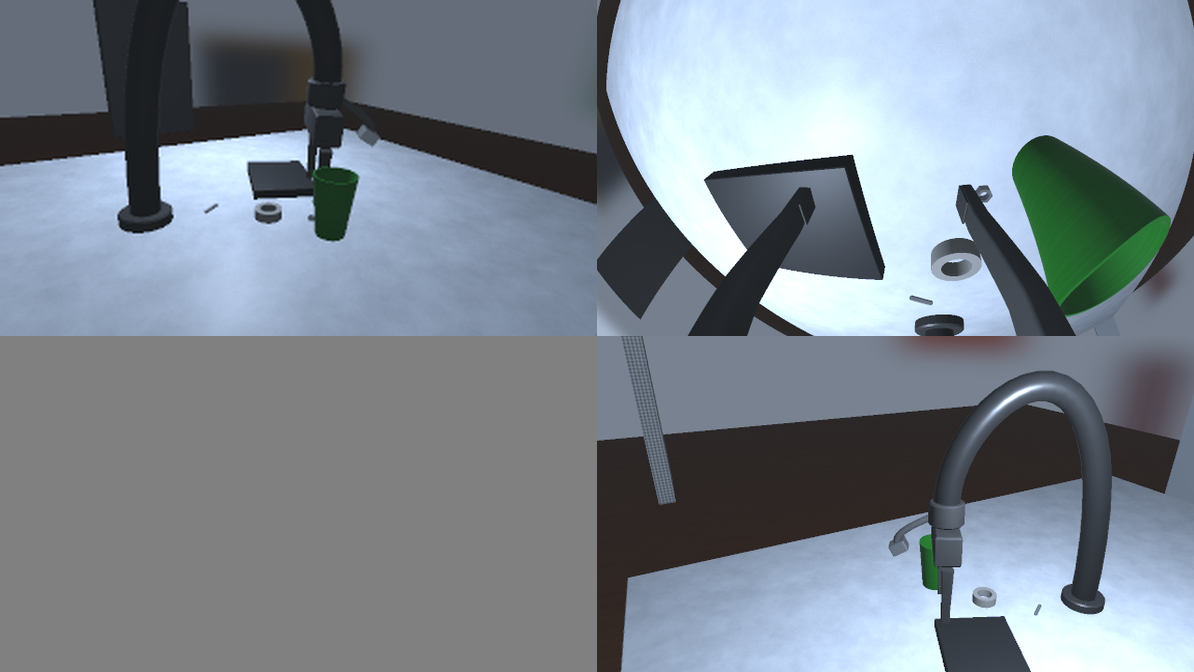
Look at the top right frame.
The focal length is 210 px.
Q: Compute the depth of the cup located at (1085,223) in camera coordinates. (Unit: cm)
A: 6.4 cm
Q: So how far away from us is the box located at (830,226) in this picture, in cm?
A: 17.9 cm
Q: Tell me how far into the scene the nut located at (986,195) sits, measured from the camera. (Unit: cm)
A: 16.7 cm
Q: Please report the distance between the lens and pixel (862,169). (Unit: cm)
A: 17.0 cm
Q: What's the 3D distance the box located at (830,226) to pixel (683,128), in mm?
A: 230 mm
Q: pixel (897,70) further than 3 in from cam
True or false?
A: true
